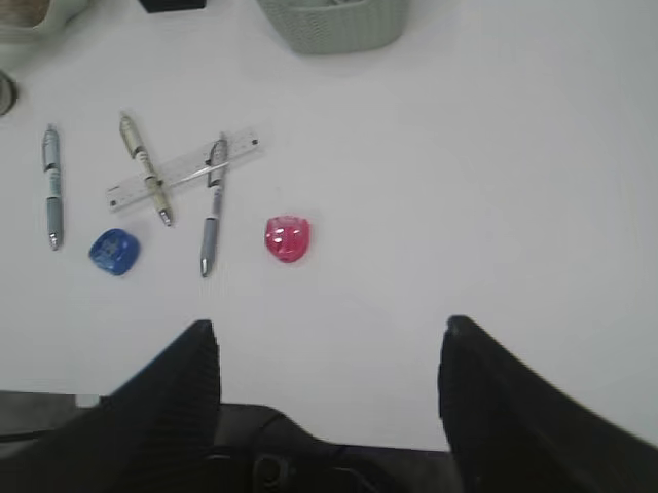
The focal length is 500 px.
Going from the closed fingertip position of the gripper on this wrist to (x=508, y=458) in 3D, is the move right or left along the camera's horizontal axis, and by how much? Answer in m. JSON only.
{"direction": "right", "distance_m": 0.029}

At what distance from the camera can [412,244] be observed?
16.99 inches

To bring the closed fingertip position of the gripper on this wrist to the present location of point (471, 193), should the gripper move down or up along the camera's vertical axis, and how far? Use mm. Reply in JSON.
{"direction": "up", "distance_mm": 54}

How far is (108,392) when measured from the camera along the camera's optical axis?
43.9 centimetres

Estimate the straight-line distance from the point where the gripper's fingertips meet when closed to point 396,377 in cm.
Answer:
29.7

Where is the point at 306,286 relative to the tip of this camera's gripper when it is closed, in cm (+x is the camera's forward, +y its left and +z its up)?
(31.5, 2.0, -2.6)

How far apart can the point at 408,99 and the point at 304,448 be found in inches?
12.68

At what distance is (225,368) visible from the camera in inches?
16.78

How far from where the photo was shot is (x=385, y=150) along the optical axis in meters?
0.47

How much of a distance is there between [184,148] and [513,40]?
33.8 centimetres

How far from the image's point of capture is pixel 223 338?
1.427 feet

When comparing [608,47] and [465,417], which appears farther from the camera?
[608,47]

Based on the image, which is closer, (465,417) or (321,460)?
(465,417)

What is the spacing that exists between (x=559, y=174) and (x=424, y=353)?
19.1cm

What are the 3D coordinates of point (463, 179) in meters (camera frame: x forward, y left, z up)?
(0.444, -0.116, 0.042)

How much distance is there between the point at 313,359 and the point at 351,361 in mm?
32

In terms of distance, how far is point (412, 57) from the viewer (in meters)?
0.50

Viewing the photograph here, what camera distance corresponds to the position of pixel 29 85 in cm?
58.0

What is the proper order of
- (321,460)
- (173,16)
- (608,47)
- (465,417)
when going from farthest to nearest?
1. (173,16)
2. (608,47)
3. (321,460)
4. (465,417)

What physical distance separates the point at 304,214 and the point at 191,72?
0.21m

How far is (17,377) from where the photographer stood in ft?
1.51

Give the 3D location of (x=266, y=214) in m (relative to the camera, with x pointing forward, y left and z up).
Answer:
(0.468, 0.060, 0.012)

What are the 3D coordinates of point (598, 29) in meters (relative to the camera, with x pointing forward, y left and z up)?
(0.473, -0.249, 0.184)

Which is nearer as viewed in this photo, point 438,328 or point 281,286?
point 438,328

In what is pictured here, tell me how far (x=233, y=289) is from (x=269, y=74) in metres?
0.23

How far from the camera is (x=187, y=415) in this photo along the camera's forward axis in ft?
0.31

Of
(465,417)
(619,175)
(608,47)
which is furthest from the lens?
(608,47)
